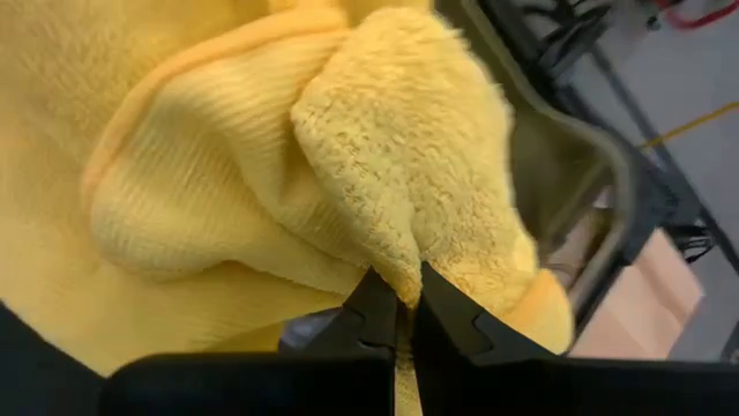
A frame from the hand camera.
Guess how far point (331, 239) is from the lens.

9.7 centimeters

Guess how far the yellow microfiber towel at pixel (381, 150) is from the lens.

8.8 centimeters

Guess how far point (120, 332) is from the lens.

11.2 centimeters

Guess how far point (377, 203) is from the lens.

8.7 centimeters

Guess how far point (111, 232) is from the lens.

9.3 centimeters

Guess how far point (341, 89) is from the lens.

8.7 centimeters

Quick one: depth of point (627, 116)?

152.1 centimeters

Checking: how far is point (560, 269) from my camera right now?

25.6 centimeters

